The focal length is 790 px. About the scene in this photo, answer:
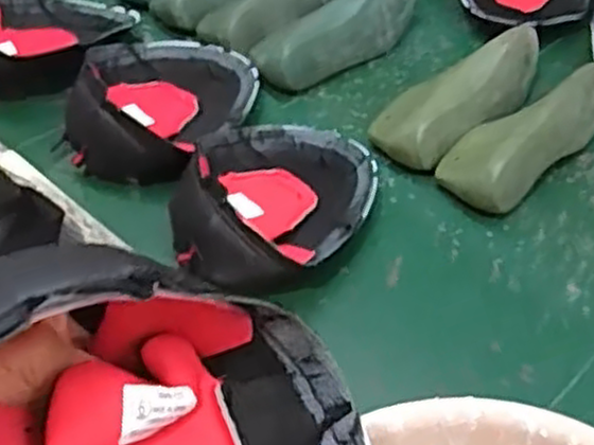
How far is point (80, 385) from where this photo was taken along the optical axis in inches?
13.17

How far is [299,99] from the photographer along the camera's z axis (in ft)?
3.216

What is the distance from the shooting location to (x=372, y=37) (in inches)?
39.89

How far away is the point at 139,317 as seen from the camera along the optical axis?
1.200ft

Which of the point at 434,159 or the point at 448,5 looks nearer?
the point at 434,159

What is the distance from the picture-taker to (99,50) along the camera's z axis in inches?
37.29

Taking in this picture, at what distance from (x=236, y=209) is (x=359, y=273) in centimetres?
13.3

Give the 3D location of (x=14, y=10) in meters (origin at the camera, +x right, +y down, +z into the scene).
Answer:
(-0.366, -0.277, 1.075)

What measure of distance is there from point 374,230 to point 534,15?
1.517ft

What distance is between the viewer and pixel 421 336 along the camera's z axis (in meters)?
0.701

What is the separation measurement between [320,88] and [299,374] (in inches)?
26.00

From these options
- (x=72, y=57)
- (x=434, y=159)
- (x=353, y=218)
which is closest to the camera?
(x=353, y=218)

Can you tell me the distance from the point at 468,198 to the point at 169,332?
506 mm

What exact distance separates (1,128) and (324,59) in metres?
0.390

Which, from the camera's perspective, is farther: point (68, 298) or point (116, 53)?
point (116, 53)

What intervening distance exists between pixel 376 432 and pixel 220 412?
0.155 m

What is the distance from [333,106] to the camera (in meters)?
0.976

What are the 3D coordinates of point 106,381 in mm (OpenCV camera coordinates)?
(-78, 66, 337)

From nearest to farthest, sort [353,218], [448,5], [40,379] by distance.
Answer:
[40,379] < [353,218] < [448,5]

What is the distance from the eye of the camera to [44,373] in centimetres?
34.5

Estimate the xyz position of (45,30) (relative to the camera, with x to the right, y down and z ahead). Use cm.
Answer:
(-32.5, -25.0, 106.8)

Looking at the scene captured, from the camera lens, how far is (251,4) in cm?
101.3

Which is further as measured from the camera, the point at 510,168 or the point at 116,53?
the point at 116,53
